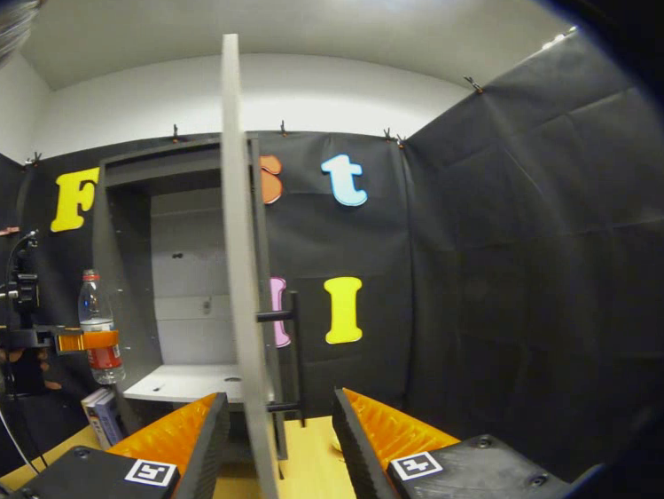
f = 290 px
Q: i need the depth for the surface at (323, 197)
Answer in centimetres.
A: 115.1 cm, roughly.
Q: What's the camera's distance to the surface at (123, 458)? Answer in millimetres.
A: Depth: 49 mm.
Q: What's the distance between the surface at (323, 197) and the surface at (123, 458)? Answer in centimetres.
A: ~114.8 cm
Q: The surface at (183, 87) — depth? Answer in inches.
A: I'd estimate 47.6 in.
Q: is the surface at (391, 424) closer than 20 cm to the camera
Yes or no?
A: Yes
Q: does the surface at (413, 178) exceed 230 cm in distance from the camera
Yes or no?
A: No
